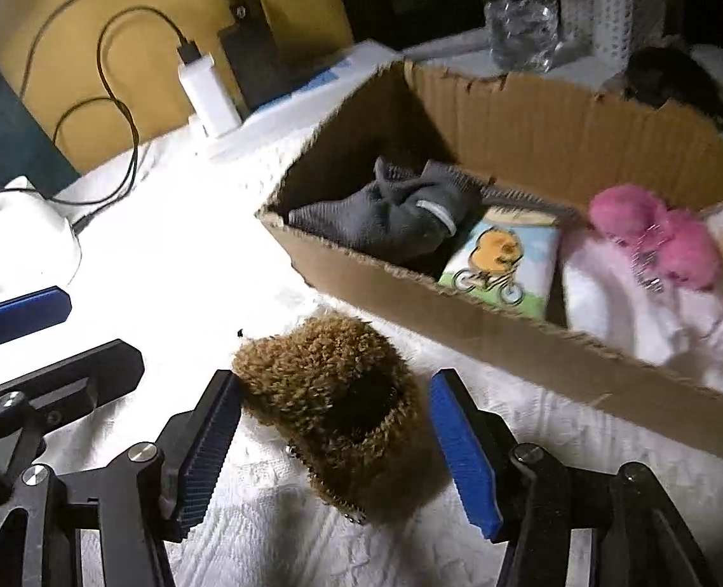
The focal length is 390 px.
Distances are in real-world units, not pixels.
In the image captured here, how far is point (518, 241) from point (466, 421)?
96mm

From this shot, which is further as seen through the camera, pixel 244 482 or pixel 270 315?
pixel 270 315

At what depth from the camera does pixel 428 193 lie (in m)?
0.165

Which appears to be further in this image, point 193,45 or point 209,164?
point 209,164

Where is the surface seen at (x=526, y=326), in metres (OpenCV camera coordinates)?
(0.045, 0.009, 0.101)

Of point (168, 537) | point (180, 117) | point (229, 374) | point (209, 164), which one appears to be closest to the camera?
point (168, 537)

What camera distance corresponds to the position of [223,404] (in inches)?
4.00

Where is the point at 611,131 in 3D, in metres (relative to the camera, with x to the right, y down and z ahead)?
(0.126, -0.078, 0.153)

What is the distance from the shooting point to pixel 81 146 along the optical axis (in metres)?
0.293

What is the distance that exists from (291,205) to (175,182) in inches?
7.20

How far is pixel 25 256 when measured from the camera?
0.238 metres

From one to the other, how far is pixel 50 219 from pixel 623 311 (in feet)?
1.289

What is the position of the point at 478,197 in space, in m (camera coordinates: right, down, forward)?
(0.054, -0.043, 0.171)

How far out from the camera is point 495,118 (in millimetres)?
187

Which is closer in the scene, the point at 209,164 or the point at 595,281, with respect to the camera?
the point at 595,281

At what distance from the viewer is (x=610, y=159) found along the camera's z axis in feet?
0.538

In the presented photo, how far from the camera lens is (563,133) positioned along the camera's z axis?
171 millimetres

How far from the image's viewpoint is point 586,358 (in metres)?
0.099

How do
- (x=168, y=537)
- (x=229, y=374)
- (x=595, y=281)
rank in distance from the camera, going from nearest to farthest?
(x=168, y=537), (x=229, y=374), (x=595, y=281)

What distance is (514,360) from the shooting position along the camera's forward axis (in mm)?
136

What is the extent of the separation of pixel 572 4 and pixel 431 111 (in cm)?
27.6

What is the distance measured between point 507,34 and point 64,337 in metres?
0.427

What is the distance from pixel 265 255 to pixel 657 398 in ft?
0.674
